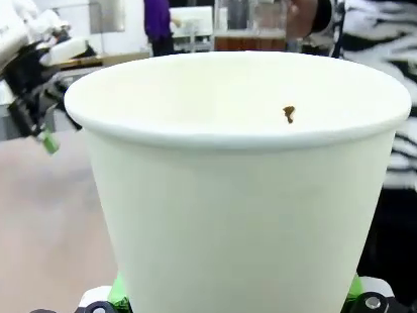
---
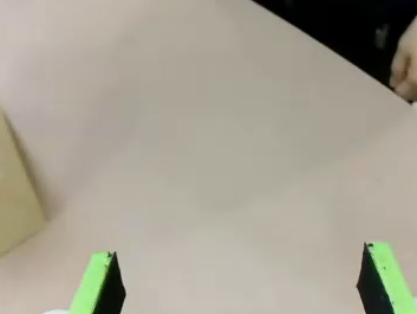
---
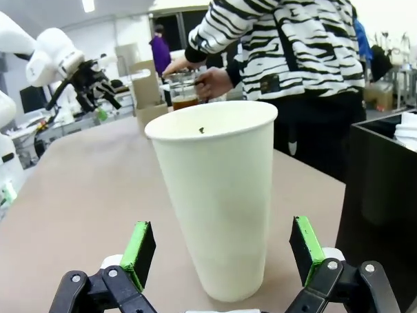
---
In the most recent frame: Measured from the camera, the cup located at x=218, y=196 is 6 inches away.
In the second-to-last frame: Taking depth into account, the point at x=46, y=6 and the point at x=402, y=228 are 21 inches apart.
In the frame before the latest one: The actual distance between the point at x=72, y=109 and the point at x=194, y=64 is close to 6 inches.
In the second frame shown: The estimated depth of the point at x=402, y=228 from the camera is 14 inches.
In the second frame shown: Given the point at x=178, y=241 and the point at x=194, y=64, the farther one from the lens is the point at x=194, y=64.
